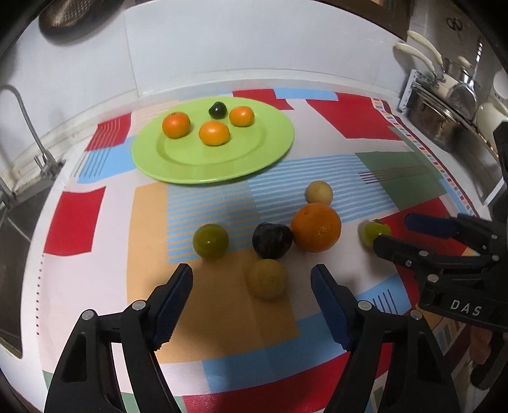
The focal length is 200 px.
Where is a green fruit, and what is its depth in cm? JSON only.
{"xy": [210, 242], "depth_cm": 13.6}
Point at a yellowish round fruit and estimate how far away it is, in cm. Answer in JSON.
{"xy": [267, 279], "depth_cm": 12.2}
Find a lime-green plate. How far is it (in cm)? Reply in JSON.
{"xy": [178, 165], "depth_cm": 19.9}
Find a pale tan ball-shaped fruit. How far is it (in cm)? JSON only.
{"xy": [319, 192], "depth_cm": 16.9}
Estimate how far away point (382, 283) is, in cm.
13.8
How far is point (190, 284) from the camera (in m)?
0.104
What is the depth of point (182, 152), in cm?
22.4
